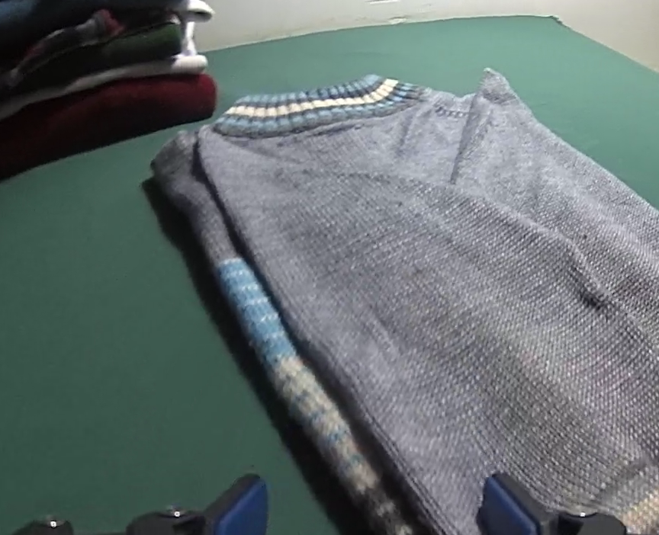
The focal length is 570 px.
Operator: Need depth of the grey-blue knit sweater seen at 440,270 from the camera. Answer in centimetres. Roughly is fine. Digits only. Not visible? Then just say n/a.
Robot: 23
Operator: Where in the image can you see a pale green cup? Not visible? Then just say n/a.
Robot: n/a
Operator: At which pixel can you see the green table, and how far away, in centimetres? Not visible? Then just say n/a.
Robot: 20,338, 25 cm
